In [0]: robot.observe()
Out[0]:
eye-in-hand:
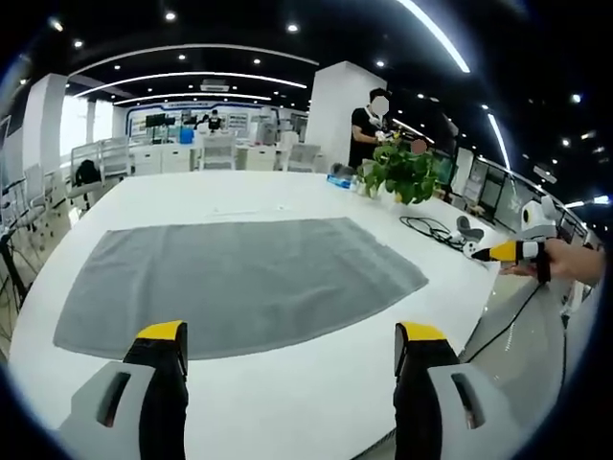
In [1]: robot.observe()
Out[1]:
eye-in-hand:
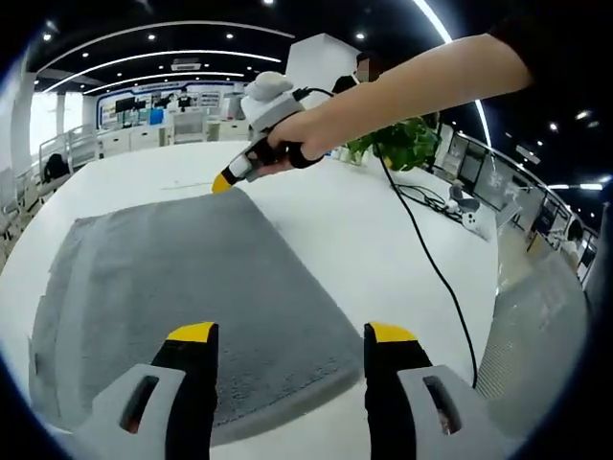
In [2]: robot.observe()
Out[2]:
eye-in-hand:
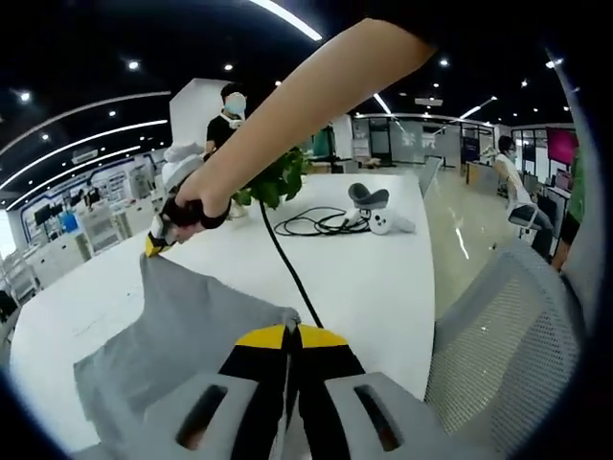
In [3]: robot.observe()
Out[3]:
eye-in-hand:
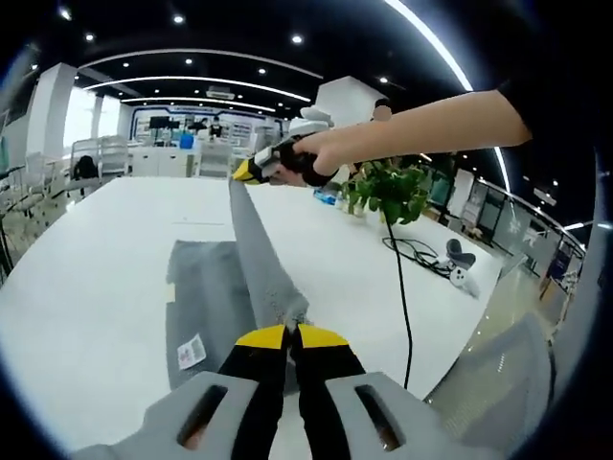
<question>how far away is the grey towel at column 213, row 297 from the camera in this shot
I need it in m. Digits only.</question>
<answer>0.292</answer>
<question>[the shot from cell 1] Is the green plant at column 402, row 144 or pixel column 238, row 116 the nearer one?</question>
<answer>green plant at column 402, row 144</answer>
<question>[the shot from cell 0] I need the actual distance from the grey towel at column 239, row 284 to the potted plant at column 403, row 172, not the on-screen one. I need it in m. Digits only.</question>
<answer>0.745</answer>
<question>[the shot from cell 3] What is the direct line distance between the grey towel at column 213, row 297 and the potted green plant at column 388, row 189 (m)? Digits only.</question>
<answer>0.702</answer>
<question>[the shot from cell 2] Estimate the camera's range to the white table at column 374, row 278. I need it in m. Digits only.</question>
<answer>0.367</answer>
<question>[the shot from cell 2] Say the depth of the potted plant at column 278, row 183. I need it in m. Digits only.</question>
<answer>0.618</answer>
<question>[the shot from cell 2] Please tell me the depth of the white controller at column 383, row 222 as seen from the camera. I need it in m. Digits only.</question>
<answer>0.532</answer>
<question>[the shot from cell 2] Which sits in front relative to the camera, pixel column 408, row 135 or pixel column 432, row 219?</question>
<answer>pixel column 432, row 219</answer>
